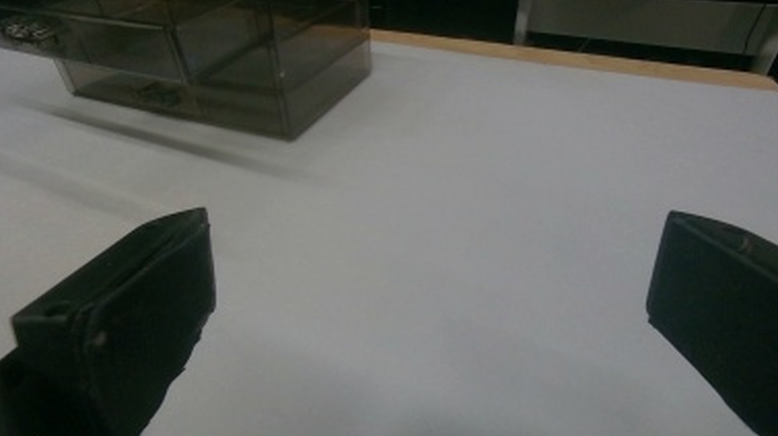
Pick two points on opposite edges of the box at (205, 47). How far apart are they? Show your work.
Actual span ≈ 23.7 cm
Endpoints: (15, 49), (367, 46)
Span in pixels = √((367 − 15)² + (49 − 46)²) = 352 px
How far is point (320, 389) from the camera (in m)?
0.17
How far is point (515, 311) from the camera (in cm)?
19.7
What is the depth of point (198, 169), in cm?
29.4
